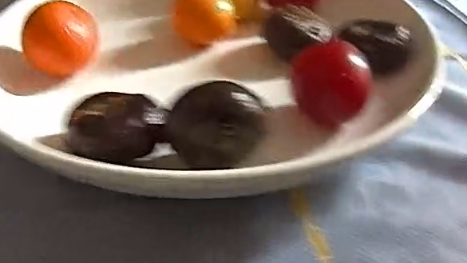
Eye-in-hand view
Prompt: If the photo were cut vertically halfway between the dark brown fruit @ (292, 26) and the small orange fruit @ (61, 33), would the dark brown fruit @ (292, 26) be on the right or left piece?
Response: right

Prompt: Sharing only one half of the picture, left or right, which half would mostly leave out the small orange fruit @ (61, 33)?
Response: right

